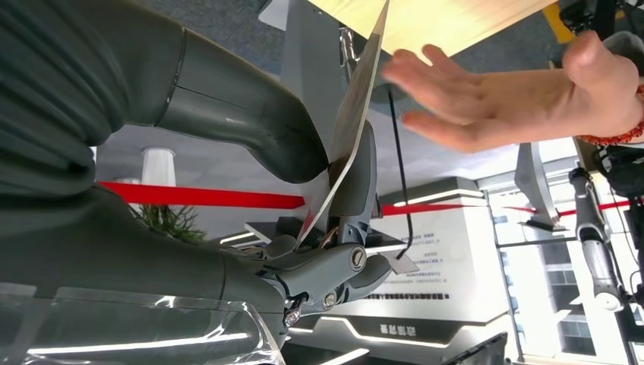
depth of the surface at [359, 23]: 16.6 inches
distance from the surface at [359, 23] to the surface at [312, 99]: 31.4 inches
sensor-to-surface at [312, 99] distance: 47.4 inches
